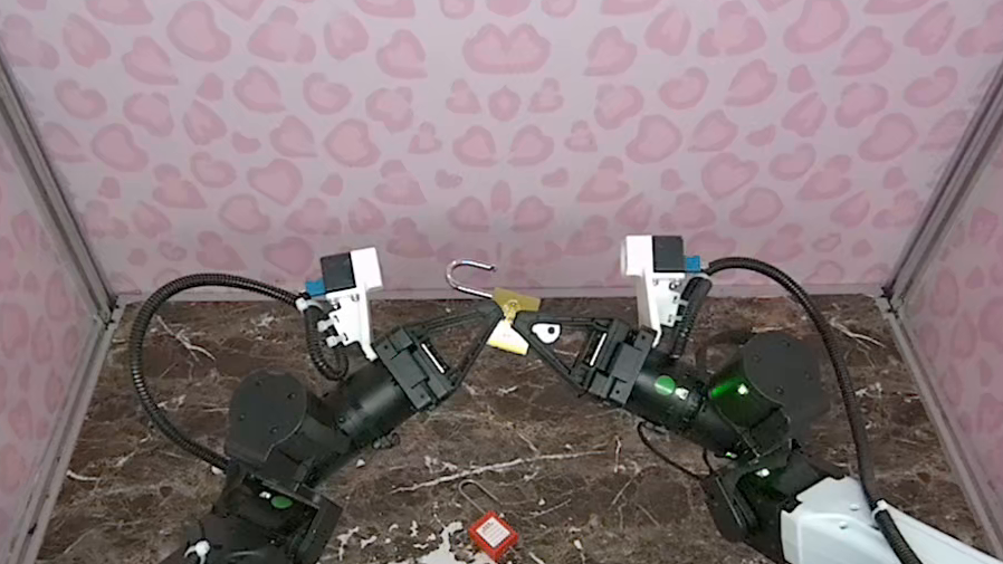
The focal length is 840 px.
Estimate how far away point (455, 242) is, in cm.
119.4
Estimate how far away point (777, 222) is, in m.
1.178
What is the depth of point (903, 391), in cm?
111.8
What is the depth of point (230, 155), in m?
1.081
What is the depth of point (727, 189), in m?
1.136
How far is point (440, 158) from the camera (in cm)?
109.2
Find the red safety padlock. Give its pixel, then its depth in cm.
(492, 534), 96.0 cm
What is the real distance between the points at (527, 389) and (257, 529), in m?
0.584
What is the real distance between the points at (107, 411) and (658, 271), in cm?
77.8
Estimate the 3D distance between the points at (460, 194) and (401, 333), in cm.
55.0
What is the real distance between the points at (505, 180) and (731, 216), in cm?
32.6
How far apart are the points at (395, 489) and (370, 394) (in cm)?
40.0
